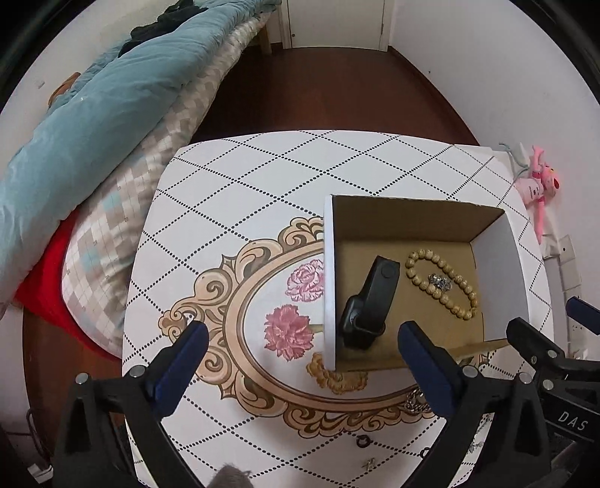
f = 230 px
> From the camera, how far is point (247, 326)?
Around 19.8 centimetres.
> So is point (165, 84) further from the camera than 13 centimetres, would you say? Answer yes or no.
Yes.
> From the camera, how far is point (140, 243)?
Around 23.6 centimetres.
